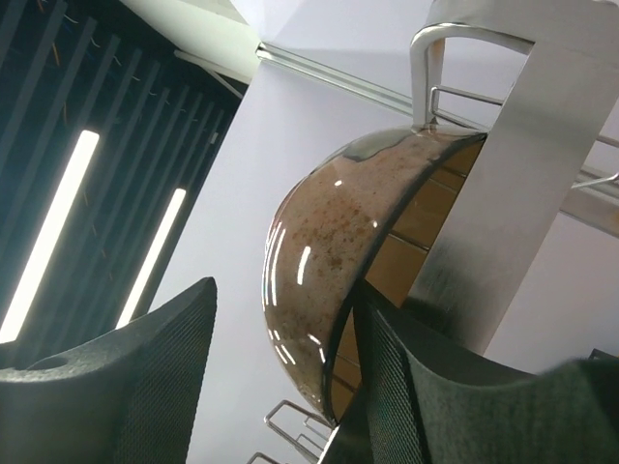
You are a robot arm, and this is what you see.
1. So is the surface at x=73, y=114 further from the camera than 240 cm, would you say?
No.
2. Looking at this photo, what's the depth of the surface at x=321, y=247?
13.1 cm.
3. Can you tell me which is farther away, the surface at x=50, y=185 or the surface at x=121, y=166?
The surface at x=121, y=166.
